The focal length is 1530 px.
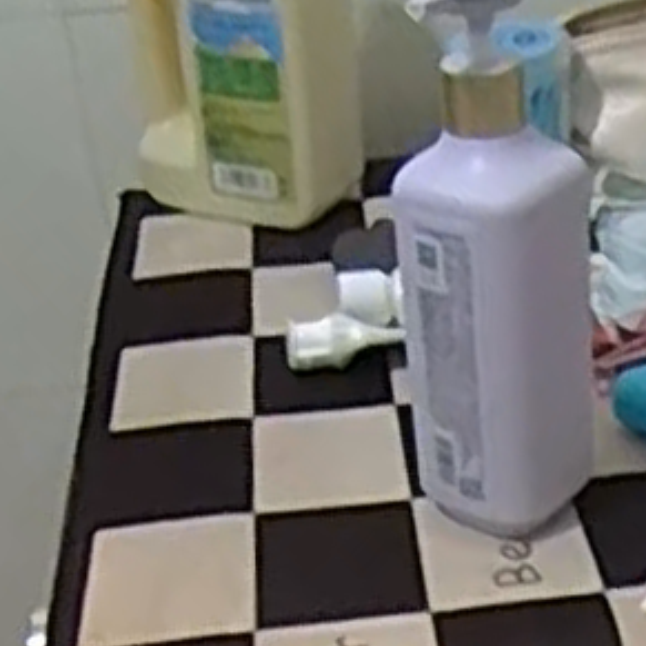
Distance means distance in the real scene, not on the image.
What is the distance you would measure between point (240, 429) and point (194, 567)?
0.133 meters

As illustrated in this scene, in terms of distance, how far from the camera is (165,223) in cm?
109.3

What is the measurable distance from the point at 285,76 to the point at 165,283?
15.5 centimetres

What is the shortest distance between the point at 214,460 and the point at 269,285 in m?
0.208

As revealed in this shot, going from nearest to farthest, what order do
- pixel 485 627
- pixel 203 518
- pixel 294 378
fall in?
1. pixel 485 627
2. pixel 203 518
3. pixel 294 378

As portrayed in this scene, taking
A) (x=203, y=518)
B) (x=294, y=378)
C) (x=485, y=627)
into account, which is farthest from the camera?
(x=294, y=378)

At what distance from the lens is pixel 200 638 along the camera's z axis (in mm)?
682

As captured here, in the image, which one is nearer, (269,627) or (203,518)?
(269,627)

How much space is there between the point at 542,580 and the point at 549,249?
15.3 cm

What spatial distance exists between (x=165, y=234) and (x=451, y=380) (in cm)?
43.1

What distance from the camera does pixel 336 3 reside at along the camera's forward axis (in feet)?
3.313

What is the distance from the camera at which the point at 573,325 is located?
70.3cm

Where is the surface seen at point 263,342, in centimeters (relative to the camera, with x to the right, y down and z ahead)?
(-3.6, 1.2, 92.0)

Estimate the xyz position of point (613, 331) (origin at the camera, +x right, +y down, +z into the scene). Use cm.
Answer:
(16.9, 0.5, 88.5)

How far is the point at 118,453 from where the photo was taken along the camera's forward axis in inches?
32.93

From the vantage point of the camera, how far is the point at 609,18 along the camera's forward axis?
1025mm

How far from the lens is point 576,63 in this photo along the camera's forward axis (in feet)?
3.331

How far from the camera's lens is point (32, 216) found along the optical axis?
1.324 m

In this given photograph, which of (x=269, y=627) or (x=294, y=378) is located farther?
(x=294, y=378)

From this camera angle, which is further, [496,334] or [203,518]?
[203,518]

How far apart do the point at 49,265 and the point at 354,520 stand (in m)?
0.658

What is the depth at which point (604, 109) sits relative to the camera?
3.382ft

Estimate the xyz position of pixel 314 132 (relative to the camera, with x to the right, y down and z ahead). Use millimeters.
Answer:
(-5, -127, 1041)
